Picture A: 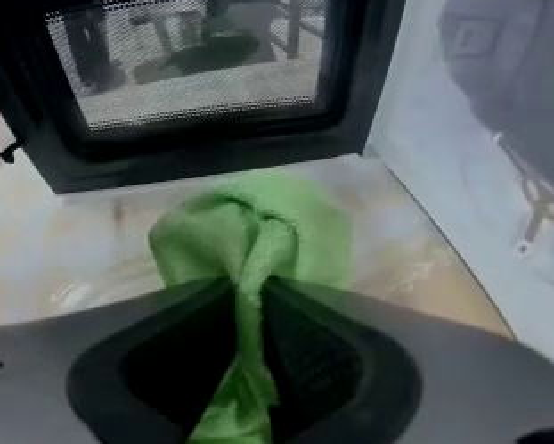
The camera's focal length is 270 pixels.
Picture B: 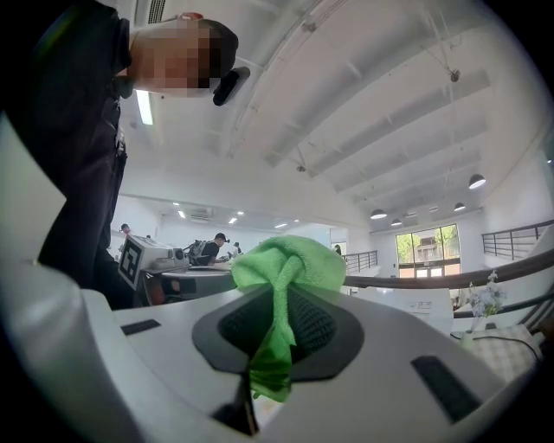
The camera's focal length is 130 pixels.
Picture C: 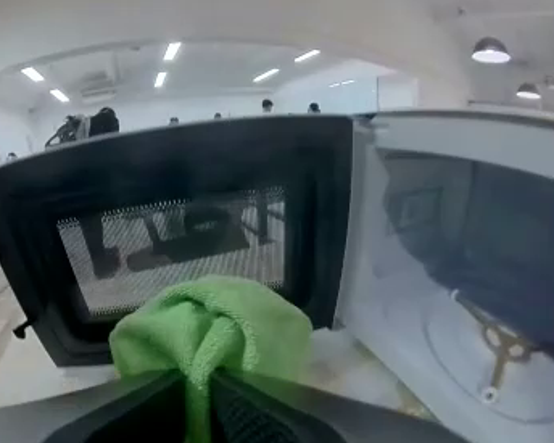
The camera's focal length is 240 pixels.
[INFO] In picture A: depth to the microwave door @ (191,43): 16 cm.
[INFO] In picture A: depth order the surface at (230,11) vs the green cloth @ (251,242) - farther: The surface at (230,11).
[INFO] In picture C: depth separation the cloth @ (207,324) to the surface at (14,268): 3 cm.
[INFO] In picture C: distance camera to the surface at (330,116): 21 cm.
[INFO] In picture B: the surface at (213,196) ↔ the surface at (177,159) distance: 118 cm.
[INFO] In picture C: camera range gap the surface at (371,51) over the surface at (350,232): 285 cm.
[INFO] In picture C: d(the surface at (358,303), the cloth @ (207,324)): 21 cm.
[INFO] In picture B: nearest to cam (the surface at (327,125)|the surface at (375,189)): The surface at (327,125).
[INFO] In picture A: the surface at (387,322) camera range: 8 cm.
